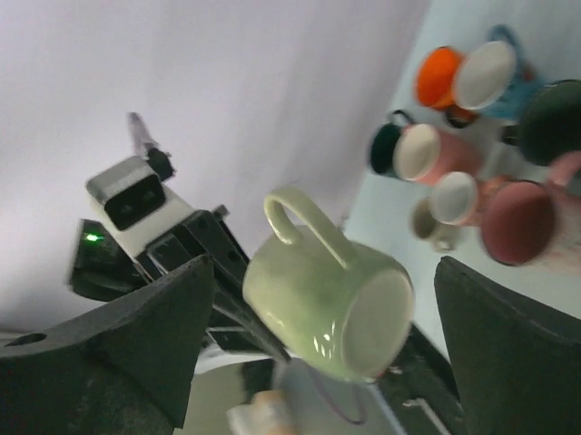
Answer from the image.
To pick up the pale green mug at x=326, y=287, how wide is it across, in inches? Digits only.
3
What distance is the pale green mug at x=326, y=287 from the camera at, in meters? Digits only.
0.23
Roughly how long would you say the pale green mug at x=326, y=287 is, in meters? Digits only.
0.12
